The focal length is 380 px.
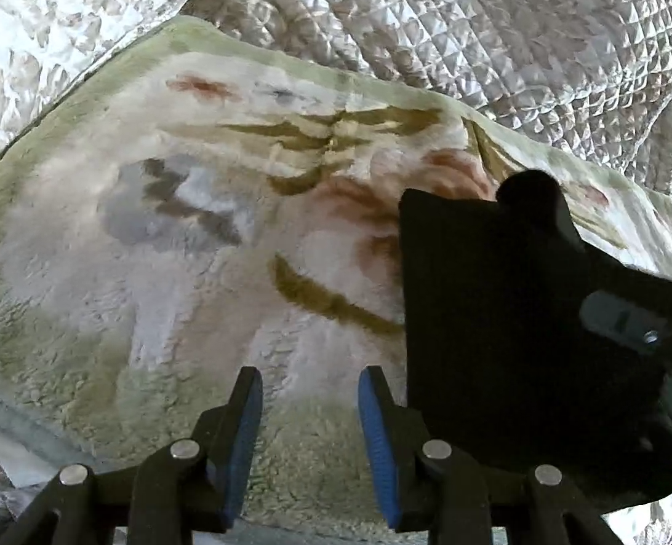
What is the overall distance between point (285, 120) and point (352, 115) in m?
0.079

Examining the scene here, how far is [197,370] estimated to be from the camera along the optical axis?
14.8cm

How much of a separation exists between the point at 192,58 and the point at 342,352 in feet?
1.126

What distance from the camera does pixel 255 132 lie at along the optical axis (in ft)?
0.913

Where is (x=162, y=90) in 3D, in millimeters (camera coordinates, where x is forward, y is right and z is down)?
(271, -145, -157)

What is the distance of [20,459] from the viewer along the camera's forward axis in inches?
3.85

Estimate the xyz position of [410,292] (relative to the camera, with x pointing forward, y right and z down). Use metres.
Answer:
(0.206, 0.041, 0.011)

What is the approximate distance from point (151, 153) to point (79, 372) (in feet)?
0.508

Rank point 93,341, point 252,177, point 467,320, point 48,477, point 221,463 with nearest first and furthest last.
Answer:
point 221,463
point 48,477
point 93,341
point 467,320
point 252,177

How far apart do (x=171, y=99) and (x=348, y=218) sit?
0.180 metres

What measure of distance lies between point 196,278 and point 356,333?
0.273ft

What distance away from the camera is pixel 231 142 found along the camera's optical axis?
258 mm

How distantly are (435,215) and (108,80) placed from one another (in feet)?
0.942

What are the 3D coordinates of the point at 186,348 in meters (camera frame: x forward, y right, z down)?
(0.152, -0.064, 0.033)

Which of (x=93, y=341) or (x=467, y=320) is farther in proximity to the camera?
(x=467, y=320)

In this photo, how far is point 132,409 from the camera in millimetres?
128

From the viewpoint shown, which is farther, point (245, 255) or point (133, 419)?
point (245, 255)

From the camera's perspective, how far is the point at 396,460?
7.6cm

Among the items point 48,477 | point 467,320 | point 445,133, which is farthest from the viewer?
point 445,133

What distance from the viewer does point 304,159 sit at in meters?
0.281

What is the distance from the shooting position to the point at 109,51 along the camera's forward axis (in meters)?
0.275

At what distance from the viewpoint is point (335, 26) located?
423mm
